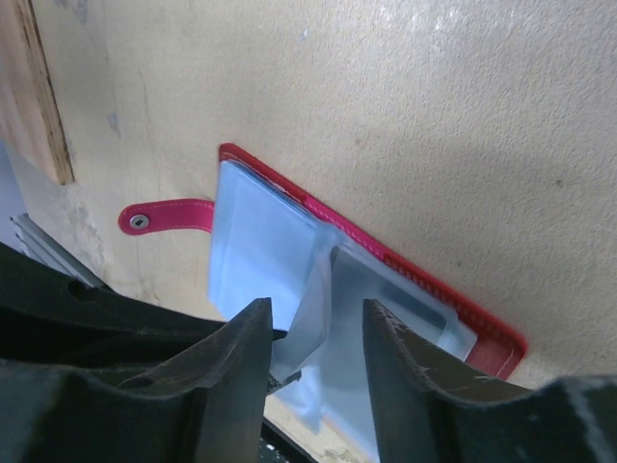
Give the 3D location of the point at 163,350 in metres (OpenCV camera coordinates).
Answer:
(-0.048, 0.039, 0.139)

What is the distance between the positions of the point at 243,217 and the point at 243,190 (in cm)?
1.4

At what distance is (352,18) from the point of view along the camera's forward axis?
0.453 ft

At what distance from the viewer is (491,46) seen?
0.367 ft

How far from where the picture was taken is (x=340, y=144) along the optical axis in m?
0.16

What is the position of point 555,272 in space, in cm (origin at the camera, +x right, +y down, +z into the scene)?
(7.2, 1.2, 11.9)

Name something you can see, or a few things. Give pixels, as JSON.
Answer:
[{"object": "greyish card", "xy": [397, 309]}]

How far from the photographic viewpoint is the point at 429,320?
0.500 feet

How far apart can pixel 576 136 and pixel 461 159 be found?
3.2 cm

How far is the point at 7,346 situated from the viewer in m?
0.12

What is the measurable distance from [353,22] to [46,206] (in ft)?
1.57

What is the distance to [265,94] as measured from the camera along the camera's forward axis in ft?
0.58

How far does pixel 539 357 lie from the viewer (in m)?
0.13

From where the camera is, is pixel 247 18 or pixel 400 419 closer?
pixel 400 419

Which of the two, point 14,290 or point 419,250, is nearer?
point 14,290

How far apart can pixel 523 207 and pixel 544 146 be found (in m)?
0.02

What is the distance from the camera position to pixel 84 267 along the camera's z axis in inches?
19.23
